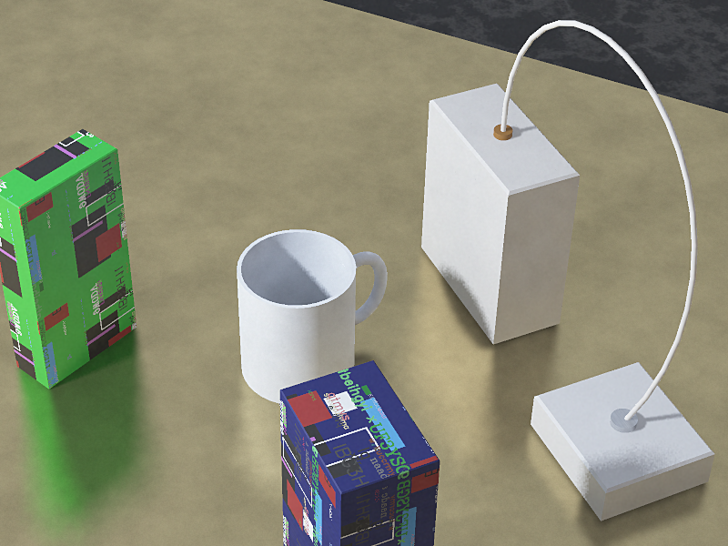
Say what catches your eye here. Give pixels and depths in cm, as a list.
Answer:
- box [65, 257]: 114.5 cm

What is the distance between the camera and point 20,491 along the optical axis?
3.691ft

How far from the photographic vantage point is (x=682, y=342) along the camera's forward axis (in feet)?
4.107

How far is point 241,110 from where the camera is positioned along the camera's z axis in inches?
58.13

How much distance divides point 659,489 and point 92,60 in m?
0.726

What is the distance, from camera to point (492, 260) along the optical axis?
120.1 cm

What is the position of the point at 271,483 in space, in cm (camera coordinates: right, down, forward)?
(-6.6, 15.2, 113.5)

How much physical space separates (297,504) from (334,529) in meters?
0.070

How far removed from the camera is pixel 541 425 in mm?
1161

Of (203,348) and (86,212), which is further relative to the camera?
(203,348)

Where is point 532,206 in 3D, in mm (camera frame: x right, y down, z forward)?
(124, -49, 1163)

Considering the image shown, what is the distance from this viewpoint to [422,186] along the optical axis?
1.396 meters

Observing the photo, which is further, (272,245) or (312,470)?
(272,245)

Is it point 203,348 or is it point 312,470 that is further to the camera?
point 203,348

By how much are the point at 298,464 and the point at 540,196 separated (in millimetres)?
307

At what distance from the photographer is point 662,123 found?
1473mm

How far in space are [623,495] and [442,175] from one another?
298 mm

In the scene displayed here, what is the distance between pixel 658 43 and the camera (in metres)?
3.066
